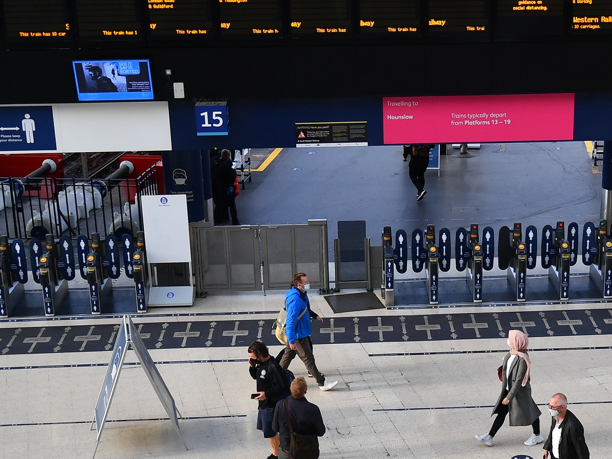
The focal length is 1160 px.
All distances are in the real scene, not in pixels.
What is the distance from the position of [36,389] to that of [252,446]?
10.8 feet

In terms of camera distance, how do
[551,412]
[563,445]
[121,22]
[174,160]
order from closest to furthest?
1. [563,445]
2. [551,412]
3. [121,22]
4. [174,160]

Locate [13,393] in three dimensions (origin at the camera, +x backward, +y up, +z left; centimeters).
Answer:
(-1427, -199, 350)

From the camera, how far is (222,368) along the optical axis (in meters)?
14.9

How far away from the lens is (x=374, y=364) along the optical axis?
14886 millimetres

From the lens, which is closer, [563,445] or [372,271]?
[563,445]

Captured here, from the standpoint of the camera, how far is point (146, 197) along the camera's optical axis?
17.2 metres

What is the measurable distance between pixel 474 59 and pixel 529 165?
11.2m

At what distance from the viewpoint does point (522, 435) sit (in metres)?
12.5

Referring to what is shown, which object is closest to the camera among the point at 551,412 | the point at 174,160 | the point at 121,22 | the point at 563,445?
the point at 563,445

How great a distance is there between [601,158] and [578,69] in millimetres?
6624

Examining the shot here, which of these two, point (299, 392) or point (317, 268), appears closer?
point (299, 392)

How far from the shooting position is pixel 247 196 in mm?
24131

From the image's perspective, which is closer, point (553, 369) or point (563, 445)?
point (563, 445)

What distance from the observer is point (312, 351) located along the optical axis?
14.6 meters

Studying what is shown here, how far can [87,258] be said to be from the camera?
1736 cm

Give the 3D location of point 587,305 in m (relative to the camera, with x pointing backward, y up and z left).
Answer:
(-16.78, -1.11, -4.14)

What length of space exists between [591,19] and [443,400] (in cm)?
571

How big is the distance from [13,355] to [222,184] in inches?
262

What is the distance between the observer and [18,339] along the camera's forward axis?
16.2 m

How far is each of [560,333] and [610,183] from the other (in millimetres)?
4083

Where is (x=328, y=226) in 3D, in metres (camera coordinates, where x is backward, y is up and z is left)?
(-19.15, 0.04, -0.37)

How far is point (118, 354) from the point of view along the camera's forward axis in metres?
12.6
